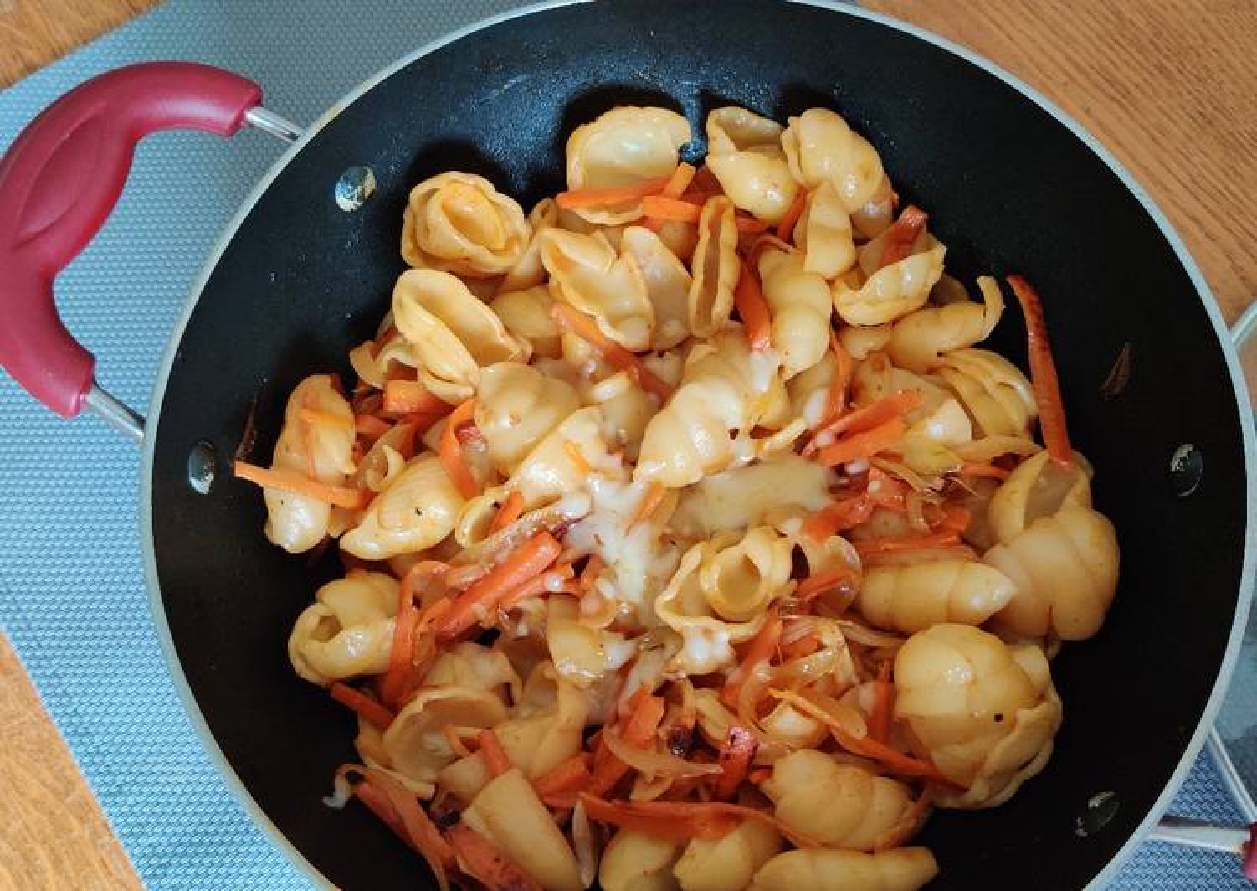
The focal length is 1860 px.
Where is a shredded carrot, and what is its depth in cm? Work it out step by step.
Pixel: (685, 818)
Edges: (584, 809), (817, 843)
Apparent size = √((817 - 584)² + (843 - 809)²) = 235 px
Real size ≈ 5.9 cm
Depth = focal length × real size / apparent size = 1860 × 5.9 / 235 = 46.7 cm
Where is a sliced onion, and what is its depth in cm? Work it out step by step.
Pixel: (655, 759)
Edges: (603, 742), (718, 772)
Apparent size = √((718 - 603)² + (772 - 742)²) = 119 px
Real size ≈ 3.0 cm
Depth = focal length × real size / apparent size = 1860 × 3.0 / 119 = 46.9 cm
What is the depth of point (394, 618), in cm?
49.4
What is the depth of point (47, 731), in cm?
54.0
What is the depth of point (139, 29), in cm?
62.7
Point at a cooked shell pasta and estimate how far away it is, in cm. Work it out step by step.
Pixel: (312, 459)
Edges: (290, 553), (327, 375)
Apparent size = √((327 - 290)² + (553 - 375)²) = 182 px
Real size ≈ 4.9 cm
Depth = focal length × real size / apparent size = 1860 × 4.9 / 182 = 50.1 cm
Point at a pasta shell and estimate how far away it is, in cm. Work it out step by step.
Pixel: (847, 870)
Edges: (755, 873), (938, 866)
Apparent size = √((938 - 755)² + (873 - 866)²) = 183 px
Real size ≈ 4.4 cm
Depth = focal length × real size / apparent size = 1860 × 4.4 / 183 = 44.7 cm
